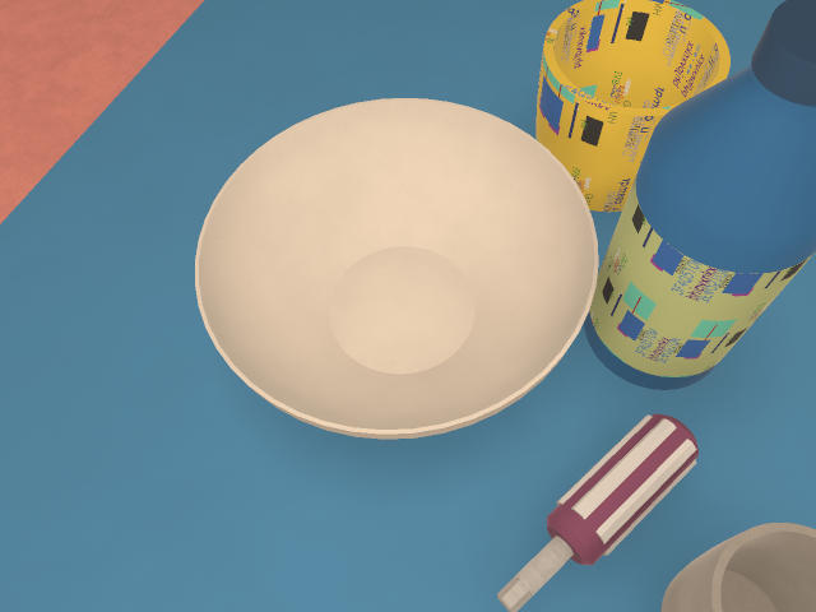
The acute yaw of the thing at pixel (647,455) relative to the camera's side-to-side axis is 41°.
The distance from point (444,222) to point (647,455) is 15.2 centimeters.
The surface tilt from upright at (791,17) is 90°.
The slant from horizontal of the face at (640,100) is 83°.
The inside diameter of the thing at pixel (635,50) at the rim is 7.7 centimeters.
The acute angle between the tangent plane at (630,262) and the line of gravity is 0°.
